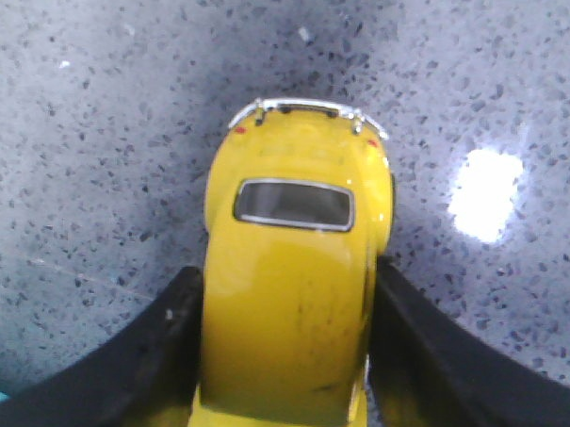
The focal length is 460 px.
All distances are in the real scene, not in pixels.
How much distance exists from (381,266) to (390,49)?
54mm

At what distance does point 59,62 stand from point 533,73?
0.12m

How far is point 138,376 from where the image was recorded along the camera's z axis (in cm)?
6.3

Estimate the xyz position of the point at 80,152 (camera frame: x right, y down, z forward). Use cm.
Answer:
(-5.9, -1.8, 13.5)

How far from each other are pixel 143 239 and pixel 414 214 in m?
0.08

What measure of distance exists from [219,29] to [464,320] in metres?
0.10

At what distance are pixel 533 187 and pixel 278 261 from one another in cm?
7.1

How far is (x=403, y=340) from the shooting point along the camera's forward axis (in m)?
0.08

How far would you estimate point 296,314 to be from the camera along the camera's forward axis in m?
0.08

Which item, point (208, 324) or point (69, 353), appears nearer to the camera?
point (208, 324)

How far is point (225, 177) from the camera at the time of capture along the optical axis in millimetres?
96

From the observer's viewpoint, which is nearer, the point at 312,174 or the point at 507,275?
the point at 312,174

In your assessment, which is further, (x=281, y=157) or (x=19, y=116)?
(x=19, y=116)

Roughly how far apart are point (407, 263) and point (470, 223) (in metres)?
0.02

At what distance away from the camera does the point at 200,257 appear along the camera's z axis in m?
0.14

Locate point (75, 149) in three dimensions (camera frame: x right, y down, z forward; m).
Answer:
(-0.060, -0.019, 0.135)

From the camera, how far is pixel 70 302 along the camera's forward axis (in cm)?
14.5

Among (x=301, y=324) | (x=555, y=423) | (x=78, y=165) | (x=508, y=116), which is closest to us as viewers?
(x=555, y=423)

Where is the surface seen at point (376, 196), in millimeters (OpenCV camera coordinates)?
(19, -4, 96)

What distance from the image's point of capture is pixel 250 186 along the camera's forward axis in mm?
88

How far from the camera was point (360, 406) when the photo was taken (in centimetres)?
7.6

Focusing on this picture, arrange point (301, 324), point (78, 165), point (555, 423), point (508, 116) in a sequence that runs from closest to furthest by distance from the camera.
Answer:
point (555, 423) < point (301, 324) < point (508, 116) < point (78, 165)

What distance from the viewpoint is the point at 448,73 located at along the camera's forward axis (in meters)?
0.11
